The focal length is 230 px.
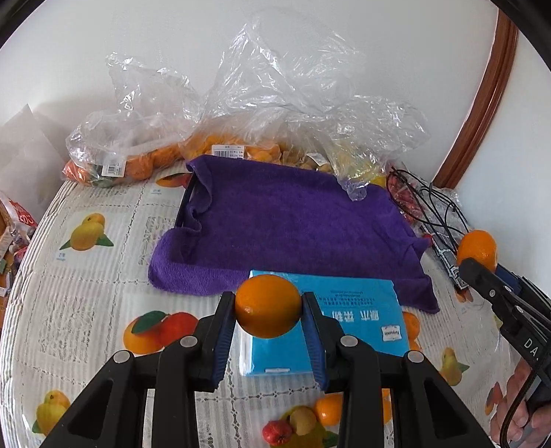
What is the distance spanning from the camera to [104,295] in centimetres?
18.4

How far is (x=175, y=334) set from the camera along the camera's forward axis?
183 millimetres

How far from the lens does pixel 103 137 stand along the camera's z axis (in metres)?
0.225

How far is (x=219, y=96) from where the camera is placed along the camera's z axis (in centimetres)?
23.0

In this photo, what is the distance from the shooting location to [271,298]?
0.333 feet

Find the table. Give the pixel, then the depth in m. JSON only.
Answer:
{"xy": [87, 280], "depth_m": 0.187}

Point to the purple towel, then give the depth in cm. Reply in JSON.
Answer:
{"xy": [290, 220], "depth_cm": 32.1}

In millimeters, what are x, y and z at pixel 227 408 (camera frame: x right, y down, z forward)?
(-40, 159, 146)

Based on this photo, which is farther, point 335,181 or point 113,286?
point 335,181

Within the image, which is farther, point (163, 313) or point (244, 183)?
point (244, 183)

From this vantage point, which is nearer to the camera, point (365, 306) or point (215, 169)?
point (365, 306)

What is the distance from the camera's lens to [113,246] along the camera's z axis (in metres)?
0.227

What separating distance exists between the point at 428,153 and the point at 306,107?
561mm

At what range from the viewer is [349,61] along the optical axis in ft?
0.883

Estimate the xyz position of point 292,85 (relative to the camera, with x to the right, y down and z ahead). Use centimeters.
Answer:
(1.7, -12.8, 18.1)

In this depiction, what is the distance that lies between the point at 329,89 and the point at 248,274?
257 millimetres

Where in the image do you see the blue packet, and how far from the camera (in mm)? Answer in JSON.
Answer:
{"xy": [361, 332], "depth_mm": 167}

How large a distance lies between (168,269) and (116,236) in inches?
4.46

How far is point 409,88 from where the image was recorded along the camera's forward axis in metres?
0.399

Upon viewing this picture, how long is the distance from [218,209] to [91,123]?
0.737 ft
